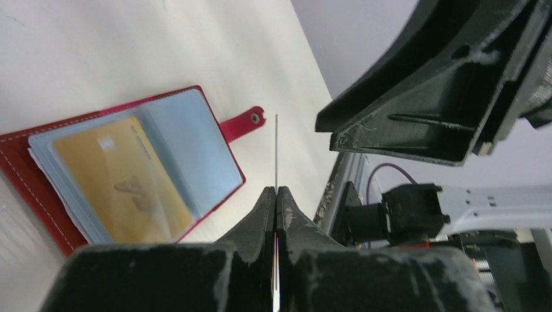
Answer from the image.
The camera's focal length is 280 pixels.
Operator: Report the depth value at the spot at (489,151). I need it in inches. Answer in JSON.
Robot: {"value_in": 6.6}
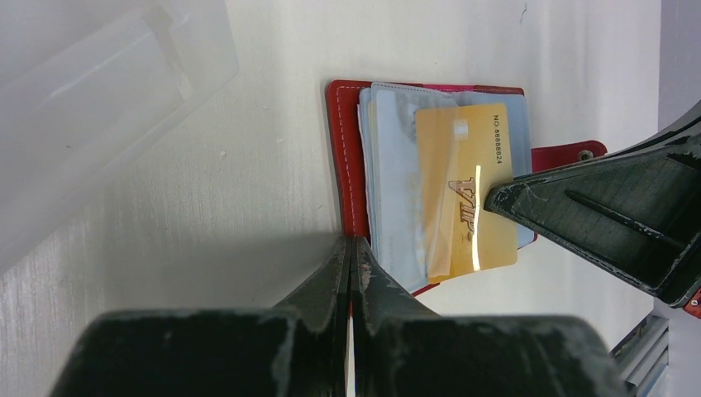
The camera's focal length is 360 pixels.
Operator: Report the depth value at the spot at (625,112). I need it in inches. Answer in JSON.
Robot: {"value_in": 14.9}
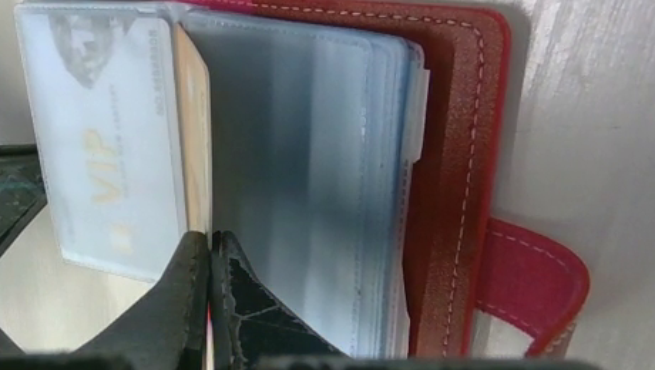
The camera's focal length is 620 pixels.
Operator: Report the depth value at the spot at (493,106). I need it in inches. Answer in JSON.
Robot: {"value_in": 4.8}
